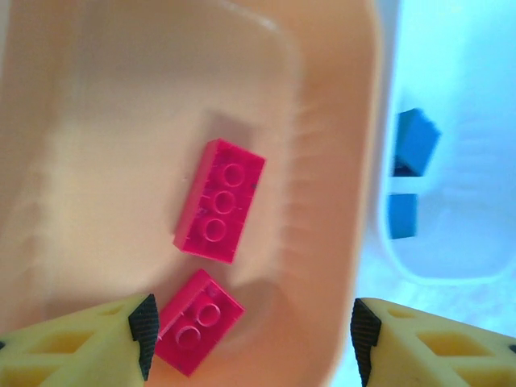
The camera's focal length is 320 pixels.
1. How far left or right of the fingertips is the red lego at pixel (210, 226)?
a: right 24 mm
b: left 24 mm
b: left 24 mm
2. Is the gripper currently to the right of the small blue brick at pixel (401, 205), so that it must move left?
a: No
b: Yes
a: No
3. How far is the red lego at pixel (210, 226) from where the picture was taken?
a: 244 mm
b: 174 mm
b: 174 mm
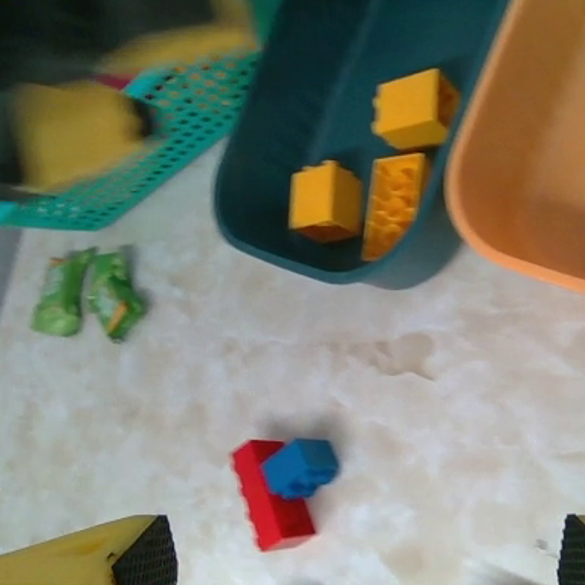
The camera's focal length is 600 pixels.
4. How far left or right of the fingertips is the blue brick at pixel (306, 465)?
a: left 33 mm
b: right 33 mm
a: left 33 mm
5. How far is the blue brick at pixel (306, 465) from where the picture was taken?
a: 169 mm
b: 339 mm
b: 339 mm
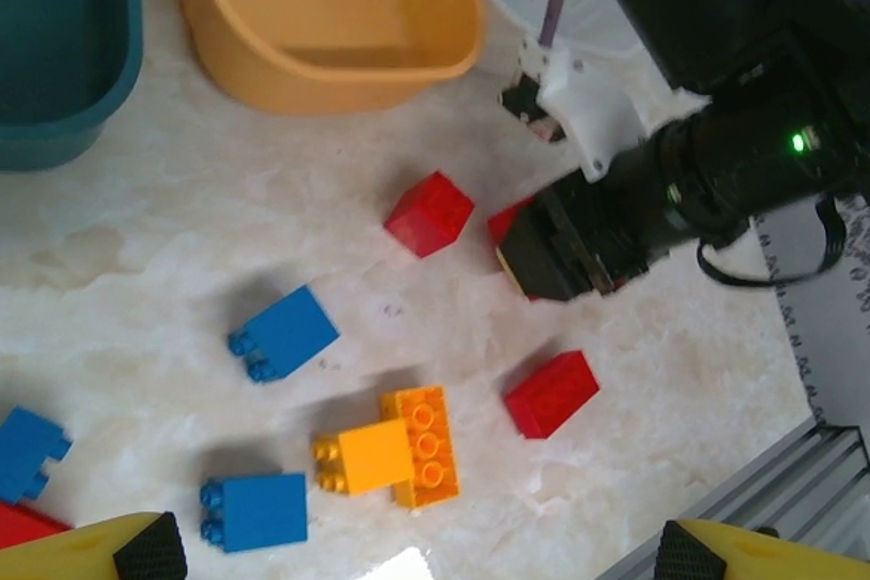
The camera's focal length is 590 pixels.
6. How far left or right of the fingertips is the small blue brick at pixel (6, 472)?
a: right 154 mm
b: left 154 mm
b: left 154 mm
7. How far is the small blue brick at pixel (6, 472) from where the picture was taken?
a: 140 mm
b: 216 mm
b: 216 mm
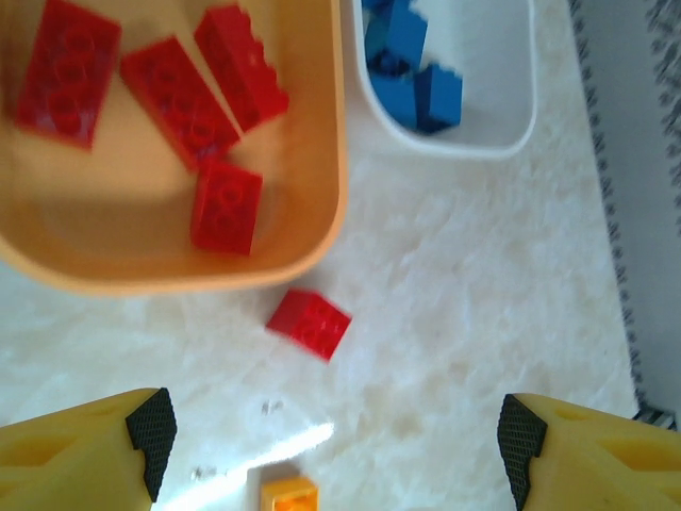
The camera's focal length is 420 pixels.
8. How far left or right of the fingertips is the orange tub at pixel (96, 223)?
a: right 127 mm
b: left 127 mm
b: left 127 mm
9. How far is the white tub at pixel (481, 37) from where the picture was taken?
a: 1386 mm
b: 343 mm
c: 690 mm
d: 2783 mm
b: 343 mm
